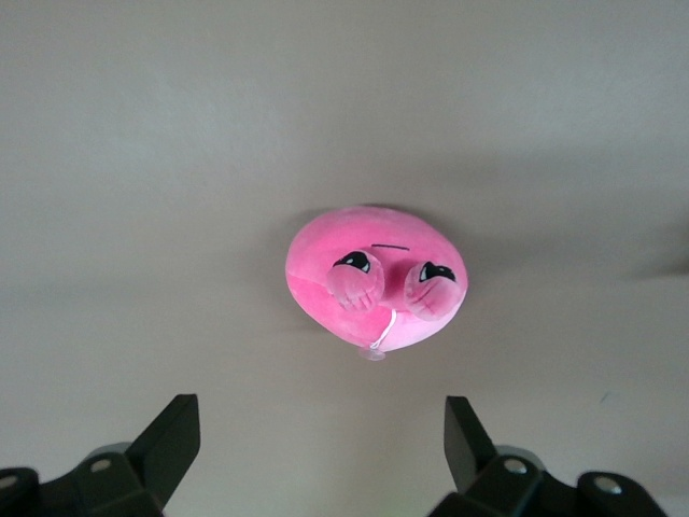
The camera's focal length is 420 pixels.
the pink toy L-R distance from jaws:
2.9 cm to the right.
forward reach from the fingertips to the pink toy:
17.5 cm.
